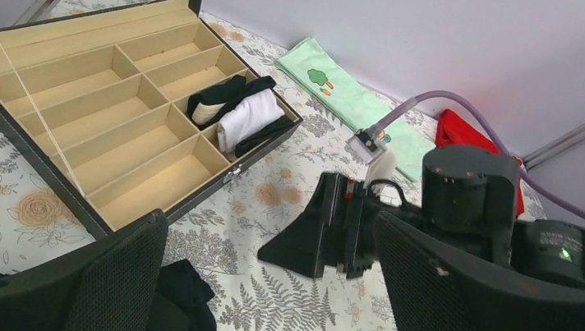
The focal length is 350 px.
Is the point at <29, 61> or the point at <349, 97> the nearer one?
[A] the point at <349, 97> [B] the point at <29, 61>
B
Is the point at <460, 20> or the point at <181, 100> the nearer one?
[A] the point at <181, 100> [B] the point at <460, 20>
A
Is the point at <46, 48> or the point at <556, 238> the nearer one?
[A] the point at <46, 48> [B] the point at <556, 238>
B
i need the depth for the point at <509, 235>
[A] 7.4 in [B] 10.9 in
B
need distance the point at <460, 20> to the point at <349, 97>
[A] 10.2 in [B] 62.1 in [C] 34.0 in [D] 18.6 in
A
